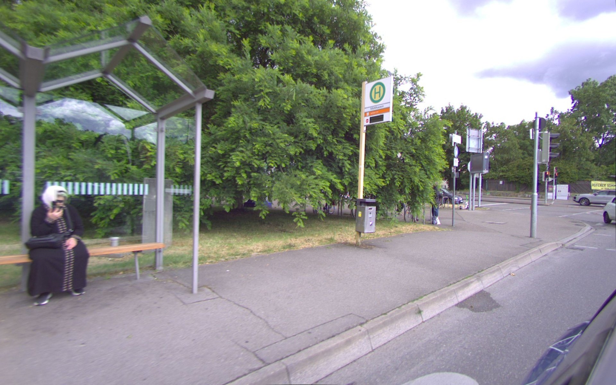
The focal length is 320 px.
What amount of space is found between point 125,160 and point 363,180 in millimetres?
5723

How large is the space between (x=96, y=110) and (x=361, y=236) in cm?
720

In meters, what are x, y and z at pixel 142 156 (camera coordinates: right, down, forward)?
(-3.82, -0.74, 7.55)

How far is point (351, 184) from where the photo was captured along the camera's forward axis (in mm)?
8714

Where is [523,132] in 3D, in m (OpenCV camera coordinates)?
(36.82, -9.19, 53.49)

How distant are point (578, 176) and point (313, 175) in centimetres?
4729

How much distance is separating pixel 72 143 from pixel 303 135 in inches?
203

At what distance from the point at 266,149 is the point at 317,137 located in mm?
1374

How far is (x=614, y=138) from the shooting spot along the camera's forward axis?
50.5 m

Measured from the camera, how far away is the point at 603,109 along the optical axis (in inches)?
1942

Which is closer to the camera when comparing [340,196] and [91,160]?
[91,160]

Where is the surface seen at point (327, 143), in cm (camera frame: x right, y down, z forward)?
(60, -111, 816)

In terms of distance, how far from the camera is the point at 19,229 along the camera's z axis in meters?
8.48

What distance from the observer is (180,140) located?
25.7 ft

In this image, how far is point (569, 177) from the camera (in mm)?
39934

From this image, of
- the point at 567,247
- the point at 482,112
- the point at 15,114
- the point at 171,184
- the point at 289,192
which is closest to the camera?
the point at 289,192

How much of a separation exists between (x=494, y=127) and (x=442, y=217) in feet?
136

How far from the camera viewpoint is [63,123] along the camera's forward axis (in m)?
7.62

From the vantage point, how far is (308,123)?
24.7ft

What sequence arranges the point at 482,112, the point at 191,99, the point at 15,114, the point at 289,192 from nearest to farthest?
the point at 191,99
the point at 289,192
the point at 15,114
the point at 482,112

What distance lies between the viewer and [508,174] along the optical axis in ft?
145

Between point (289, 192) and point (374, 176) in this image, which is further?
point (374, 176)

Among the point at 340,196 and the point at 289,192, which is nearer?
the point at 289,192
